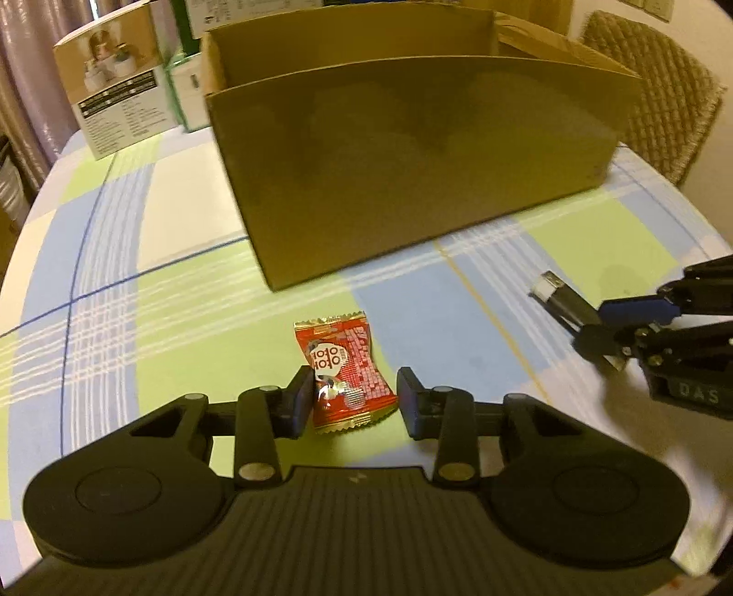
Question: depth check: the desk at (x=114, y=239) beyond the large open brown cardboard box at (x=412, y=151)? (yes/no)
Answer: Yes

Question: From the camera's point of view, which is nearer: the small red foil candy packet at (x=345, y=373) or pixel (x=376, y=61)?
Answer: Pixel (x=376, y=61)

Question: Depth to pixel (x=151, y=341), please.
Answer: 18.9 centimetres

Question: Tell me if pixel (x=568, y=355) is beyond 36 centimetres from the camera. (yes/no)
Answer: No

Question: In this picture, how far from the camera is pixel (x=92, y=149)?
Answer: 31.8 centimetres

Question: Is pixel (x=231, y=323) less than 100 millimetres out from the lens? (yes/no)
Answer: No

